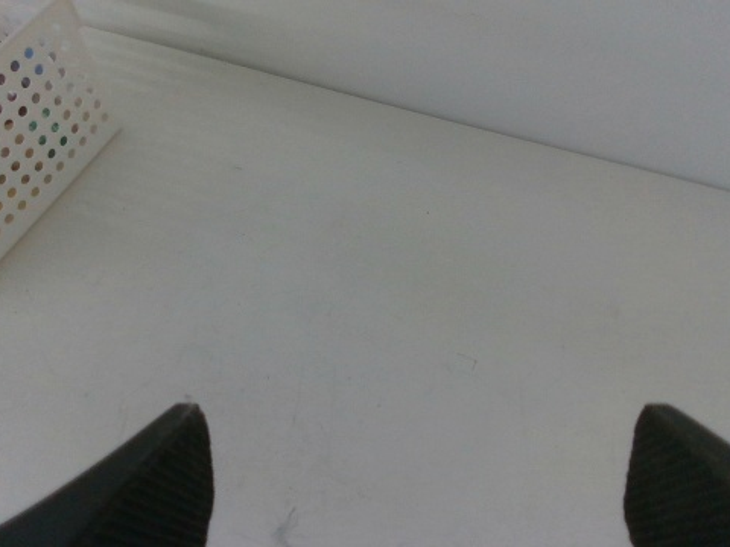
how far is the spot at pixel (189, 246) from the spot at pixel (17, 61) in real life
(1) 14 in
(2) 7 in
2
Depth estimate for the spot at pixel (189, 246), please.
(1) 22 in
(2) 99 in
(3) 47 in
1
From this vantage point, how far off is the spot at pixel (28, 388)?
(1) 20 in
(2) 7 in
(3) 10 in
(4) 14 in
1
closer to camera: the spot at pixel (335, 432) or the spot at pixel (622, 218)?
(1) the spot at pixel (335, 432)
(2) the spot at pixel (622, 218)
1
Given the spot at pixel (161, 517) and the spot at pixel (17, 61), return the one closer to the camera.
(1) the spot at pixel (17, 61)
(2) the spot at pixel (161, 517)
2
